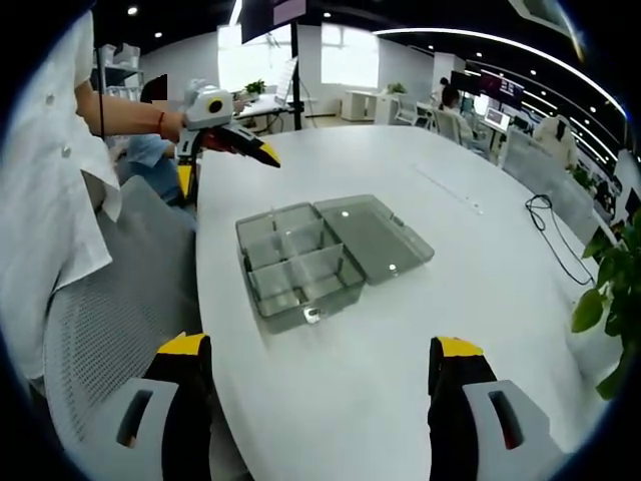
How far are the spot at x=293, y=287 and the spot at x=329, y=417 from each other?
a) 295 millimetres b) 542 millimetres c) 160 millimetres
c
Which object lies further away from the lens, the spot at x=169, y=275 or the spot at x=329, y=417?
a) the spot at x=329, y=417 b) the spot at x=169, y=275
b
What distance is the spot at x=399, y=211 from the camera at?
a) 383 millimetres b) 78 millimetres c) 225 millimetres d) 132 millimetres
a
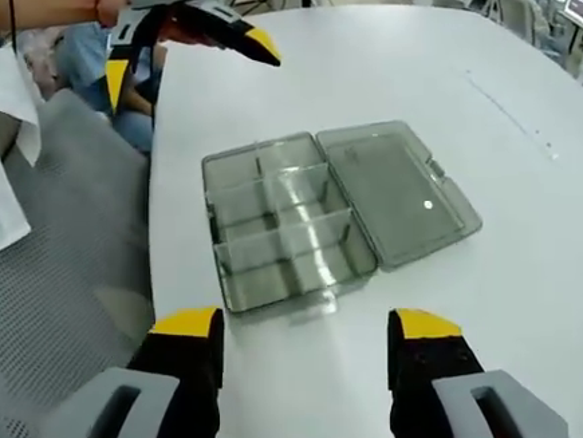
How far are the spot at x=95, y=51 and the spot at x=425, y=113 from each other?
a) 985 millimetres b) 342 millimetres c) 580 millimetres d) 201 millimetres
a
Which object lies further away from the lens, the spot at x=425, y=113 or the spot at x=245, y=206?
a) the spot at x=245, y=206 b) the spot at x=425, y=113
b
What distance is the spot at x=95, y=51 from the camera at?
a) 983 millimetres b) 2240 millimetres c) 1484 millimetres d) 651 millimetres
d
